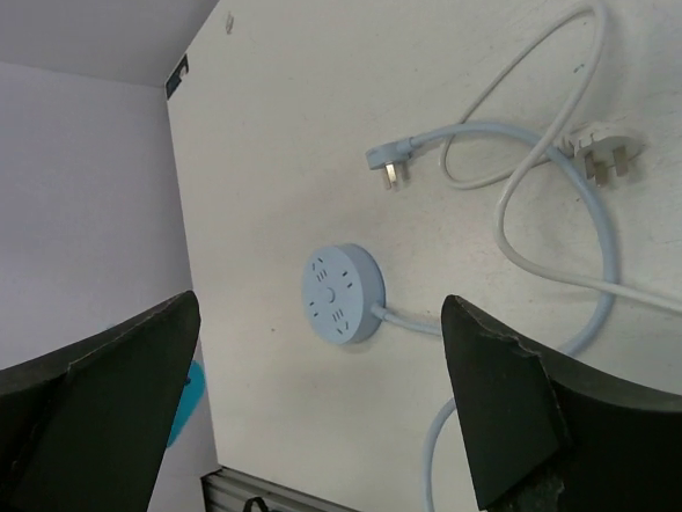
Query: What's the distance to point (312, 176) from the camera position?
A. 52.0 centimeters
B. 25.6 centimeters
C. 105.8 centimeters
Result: A. 52.0 centimeters
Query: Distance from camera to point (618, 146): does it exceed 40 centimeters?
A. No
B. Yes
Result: A. No
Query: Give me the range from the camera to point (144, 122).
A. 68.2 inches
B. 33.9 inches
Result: B. 33.9 inches
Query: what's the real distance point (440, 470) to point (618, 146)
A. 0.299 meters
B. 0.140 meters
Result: A. 0.299 meters
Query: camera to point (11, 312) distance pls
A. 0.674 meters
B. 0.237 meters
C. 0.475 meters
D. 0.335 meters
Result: A. 0.674 meters
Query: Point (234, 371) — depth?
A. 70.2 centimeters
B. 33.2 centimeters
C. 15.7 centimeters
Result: A. 70.2 centimeters
